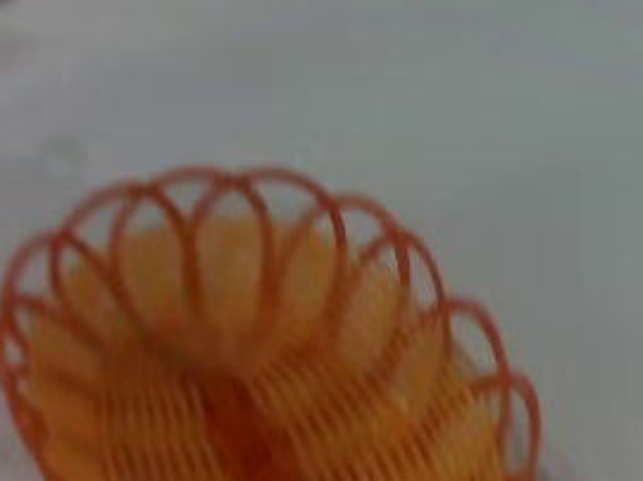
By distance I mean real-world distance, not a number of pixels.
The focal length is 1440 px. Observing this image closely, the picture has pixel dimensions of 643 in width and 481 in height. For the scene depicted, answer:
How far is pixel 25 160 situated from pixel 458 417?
227 millimetres

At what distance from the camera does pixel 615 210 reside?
0.497m

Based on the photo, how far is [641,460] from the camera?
0.401 metres

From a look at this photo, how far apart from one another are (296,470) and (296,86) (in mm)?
220

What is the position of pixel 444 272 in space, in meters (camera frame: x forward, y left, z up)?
(0.472, -0.040, -0.011)

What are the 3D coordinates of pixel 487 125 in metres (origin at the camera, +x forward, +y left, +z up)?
(0.544, -0.063, 0.044)

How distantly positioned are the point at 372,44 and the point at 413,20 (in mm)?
27

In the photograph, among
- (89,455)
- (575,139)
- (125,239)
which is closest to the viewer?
(89,455)

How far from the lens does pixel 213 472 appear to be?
390 mm

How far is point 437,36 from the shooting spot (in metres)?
0.601

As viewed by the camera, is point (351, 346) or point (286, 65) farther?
point (286, 65)

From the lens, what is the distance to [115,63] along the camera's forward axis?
0.592m

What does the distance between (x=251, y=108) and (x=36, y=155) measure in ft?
0.274

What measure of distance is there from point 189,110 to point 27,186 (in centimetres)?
7.3

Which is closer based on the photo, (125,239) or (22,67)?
(125,239)

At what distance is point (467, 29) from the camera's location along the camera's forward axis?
60.6 centimetres

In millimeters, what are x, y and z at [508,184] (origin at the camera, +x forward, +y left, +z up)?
(511, -67, 20)

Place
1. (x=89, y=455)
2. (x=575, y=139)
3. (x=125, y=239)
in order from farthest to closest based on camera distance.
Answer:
(x=575, y=139), (x=125, y=239), (x=89, y=455)

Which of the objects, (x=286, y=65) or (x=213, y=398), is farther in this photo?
(x=286, y=65)

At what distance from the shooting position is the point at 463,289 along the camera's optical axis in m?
0.464

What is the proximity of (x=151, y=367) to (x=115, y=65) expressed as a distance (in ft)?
0.683

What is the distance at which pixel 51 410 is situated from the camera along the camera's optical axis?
381 millimetres

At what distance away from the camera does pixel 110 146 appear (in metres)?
0.541
